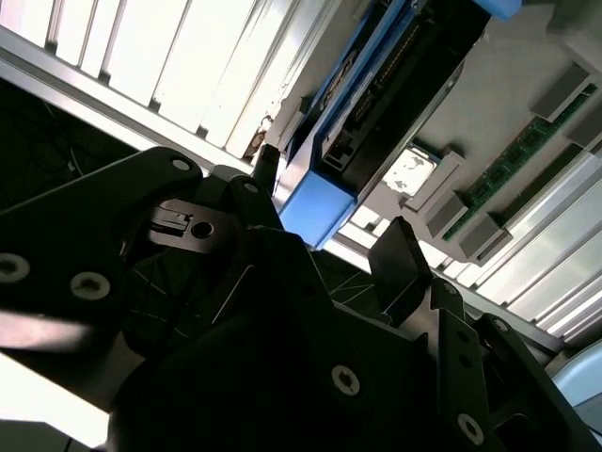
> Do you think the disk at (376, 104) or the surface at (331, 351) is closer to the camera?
The surface at (331, 351), I think.
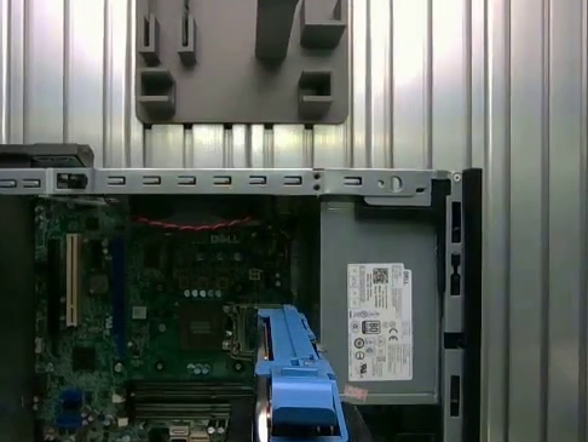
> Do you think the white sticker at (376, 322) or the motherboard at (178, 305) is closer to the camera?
The white sticker, I think.
